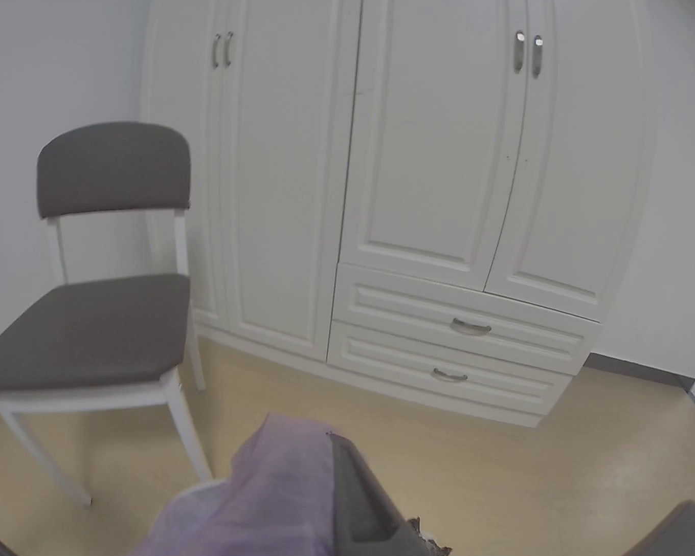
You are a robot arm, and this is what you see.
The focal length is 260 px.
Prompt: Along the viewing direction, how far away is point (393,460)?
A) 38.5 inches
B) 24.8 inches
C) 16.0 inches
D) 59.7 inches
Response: B) 24.8 inches

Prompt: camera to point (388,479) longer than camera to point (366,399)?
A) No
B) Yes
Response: A) No

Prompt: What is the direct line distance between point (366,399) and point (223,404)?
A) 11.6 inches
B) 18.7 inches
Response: B) 18.7 inches

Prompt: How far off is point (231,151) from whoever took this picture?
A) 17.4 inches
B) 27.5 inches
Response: B) 27.5 inches

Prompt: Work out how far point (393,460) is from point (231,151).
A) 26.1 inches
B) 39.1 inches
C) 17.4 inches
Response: B) 39.1 inches

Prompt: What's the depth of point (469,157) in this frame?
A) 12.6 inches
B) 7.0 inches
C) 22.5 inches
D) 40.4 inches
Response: C) 22.5 inches

